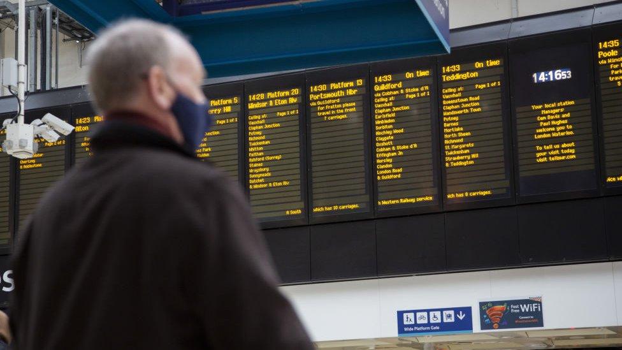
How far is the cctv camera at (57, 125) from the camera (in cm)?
1842.2
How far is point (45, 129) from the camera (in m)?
18.281
